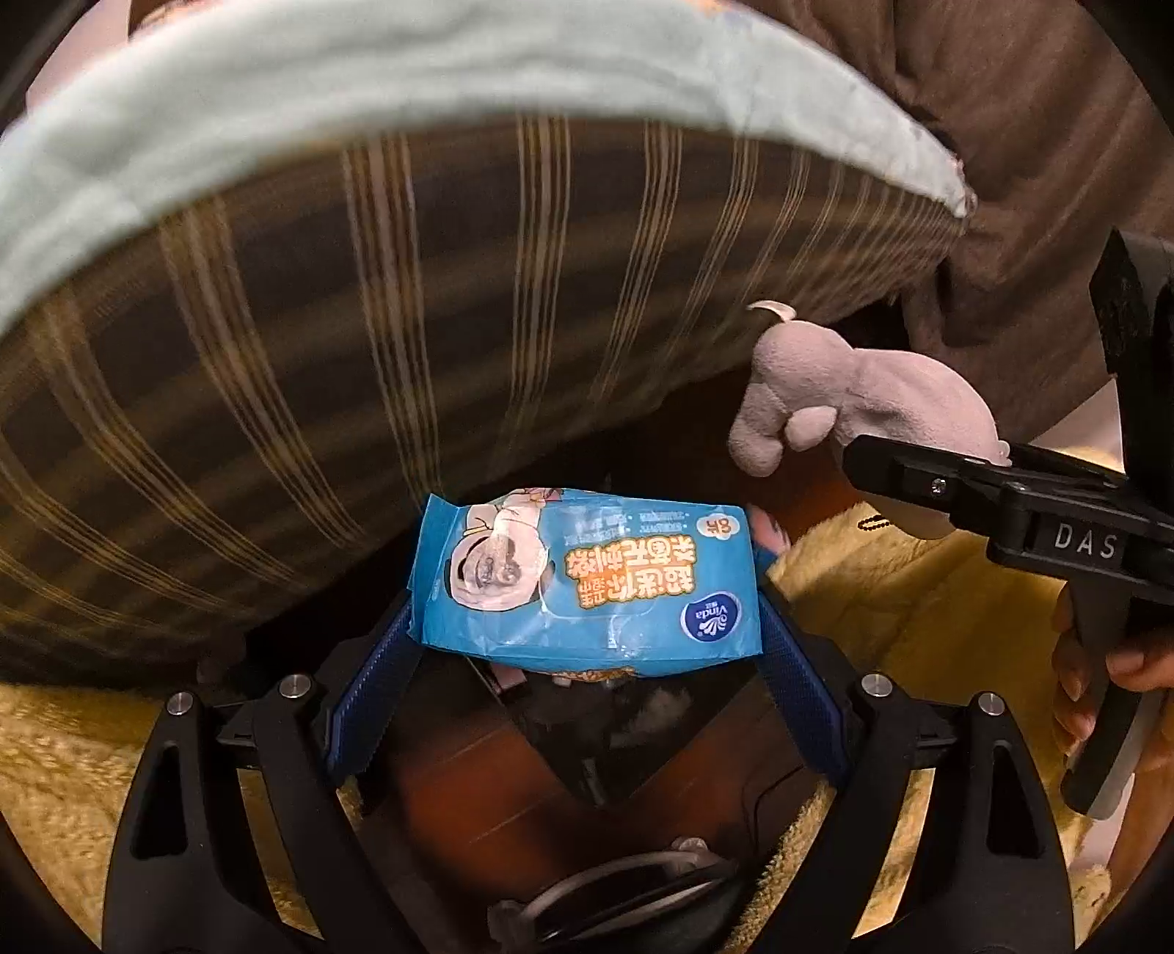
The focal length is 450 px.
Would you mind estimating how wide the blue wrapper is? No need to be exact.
43 mm
